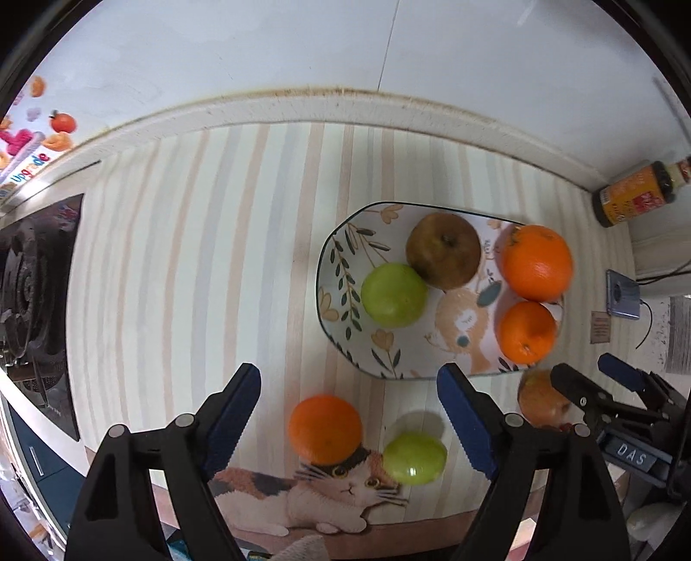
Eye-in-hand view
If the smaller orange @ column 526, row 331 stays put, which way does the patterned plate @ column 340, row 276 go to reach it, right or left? right
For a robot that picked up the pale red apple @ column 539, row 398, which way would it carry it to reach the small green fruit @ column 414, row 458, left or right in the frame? left
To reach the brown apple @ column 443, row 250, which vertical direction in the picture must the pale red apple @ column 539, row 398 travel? up
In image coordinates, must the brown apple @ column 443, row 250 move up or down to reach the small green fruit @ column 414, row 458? down
